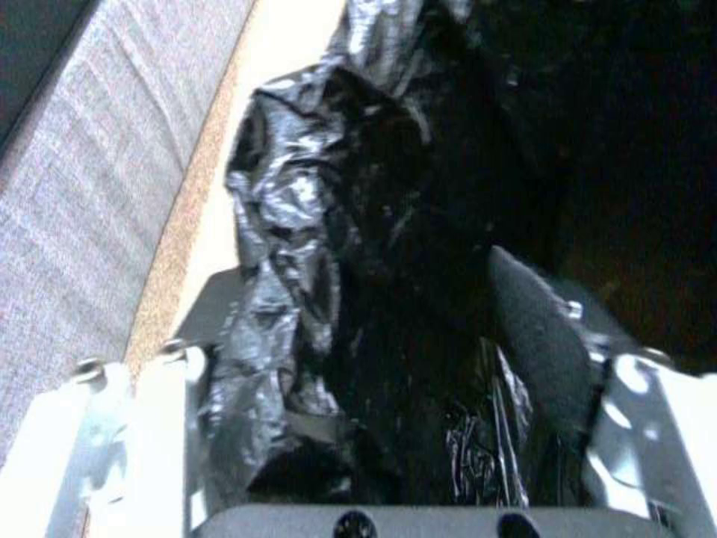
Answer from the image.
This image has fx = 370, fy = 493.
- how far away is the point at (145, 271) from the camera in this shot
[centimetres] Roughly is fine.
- I'd say 43cm.
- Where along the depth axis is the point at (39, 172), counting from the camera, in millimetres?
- The camera is 300mm from the point at (39, 172).
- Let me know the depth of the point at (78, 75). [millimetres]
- It's roughly 335mm from the lens.
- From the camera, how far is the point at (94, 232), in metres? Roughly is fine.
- Depth: 0.36m.
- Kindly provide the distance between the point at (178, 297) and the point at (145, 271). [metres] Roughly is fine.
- ~0.05m
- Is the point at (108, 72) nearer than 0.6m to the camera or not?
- Yep.
